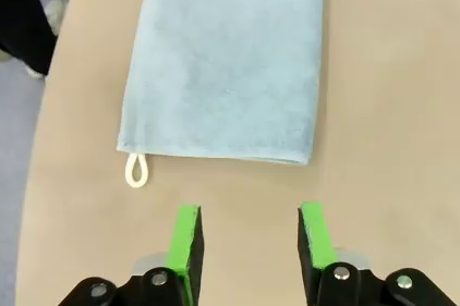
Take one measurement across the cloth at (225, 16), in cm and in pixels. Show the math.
Physical size ≈ 18.1 cm
Edge pixels: (141, 13), (320, 21)
Apparent size = sqrt((320 - 141)^2 + (21 - 13)^2) = 179 px
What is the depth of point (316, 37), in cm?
37.0
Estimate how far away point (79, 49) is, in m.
0.38
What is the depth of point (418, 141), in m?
0.35
